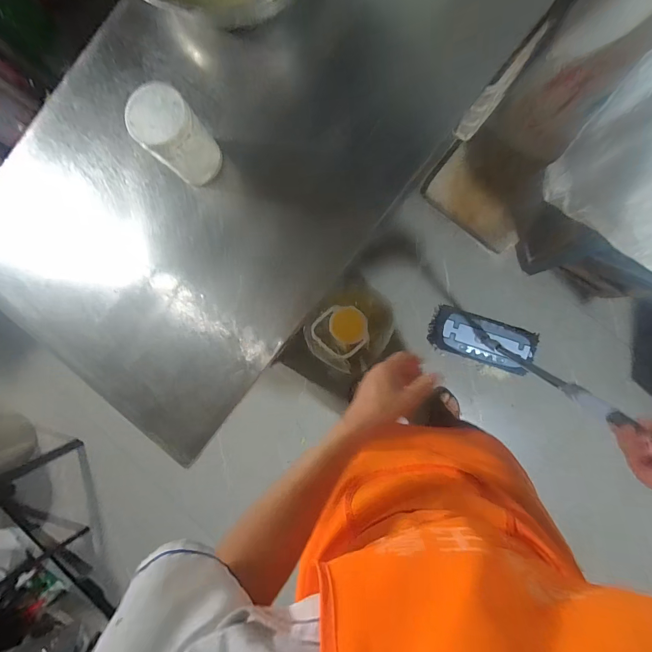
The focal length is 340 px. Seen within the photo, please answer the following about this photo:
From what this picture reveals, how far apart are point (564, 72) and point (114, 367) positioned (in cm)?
104.8

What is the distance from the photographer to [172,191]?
0.51 meters

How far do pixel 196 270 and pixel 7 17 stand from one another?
102.0 cm

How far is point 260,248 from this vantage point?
524 millimetres

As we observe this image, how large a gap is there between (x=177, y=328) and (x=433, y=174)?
2.778ft

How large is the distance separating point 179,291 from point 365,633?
46.5cm

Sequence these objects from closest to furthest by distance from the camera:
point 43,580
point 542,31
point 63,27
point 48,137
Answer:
point 48,137 < point 542,31 < point 43,580 < point 63,27

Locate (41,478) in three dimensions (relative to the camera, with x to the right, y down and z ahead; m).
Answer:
(-0.735, 0.396, 0.892)

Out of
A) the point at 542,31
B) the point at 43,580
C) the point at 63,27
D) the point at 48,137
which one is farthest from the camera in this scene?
the point at 63,27

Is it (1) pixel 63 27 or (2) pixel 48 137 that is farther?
(1) pixel 63 27

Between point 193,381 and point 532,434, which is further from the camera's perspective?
point 532,434

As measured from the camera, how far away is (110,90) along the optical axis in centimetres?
51.3

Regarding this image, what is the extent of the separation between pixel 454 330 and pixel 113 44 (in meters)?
0.95

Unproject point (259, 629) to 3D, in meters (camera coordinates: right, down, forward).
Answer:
(-0.038, 0.175, 0.199)

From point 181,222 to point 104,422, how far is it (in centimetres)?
79.5

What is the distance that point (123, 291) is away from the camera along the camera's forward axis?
19.93 inches

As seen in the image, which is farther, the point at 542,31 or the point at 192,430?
the point at 542,31

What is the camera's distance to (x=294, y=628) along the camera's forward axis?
200 mm

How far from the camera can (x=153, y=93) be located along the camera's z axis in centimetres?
40.0

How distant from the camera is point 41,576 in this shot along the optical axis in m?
0.83

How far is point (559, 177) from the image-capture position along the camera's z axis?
2.359 feet

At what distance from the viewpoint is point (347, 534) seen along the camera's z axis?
0.40 m

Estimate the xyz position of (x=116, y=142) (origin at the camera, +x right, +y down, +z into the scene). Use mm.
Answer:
(-315, -277, 519)
